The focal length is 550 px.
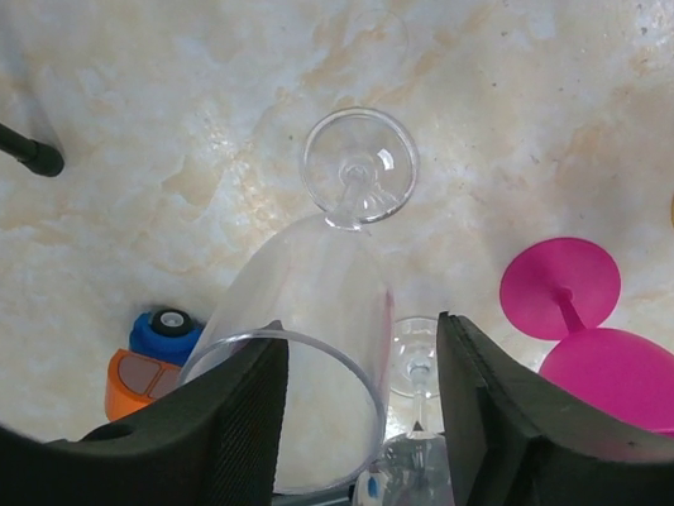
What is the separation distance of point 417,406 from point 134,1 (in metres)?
0.315

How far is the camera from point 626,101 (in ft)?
0.935

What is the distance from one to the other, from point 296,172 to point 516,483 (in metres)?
0.274

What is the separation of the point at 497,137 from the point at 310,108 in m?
0.107

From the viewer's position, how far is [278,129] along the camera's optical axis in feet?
1.048

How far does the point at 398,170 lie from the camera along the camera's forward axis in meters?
0.320

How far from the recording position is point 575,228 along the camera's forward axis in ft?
1.051

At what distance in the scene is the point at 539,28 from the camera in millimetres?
276

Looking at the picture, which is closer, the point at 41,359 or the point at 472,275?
the point at 472,275

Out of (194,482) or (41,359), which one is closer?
(194,482)

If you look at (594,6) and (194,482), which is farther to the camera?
(594,6)

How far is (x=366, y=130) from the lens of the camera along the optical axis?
31.3 cm

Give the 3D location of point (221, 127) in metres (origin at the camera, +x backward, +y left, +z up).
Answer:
(-0.324, 0.067, 0.073)

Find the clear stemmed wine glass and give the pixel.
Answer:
(311, 296)

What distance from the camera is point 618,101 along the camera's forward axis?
286 mm

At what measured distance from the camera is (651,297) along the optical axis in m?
0.334

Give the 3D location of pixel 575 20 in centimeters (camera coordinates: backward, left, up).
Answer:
(-27.2, -12.2, 11.9)

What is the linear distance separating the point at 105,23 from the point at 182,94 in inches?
2.11
